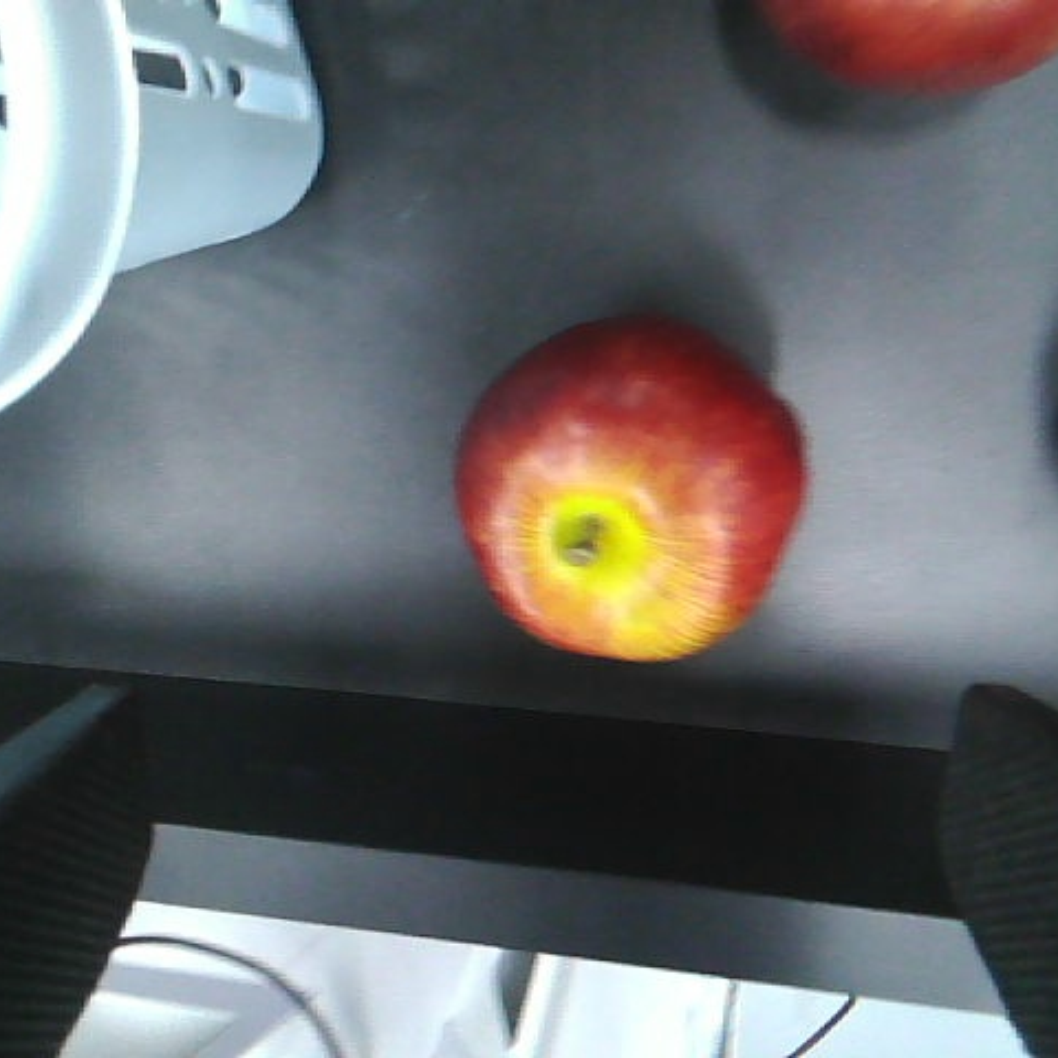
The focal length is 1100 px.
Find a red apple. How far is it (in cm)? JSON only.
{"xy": [631, 468], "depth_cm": 20.8}
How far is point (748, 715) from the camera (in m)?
0.303
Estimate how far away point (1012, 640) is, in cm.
28.4
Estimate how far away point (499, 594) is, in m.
0.226
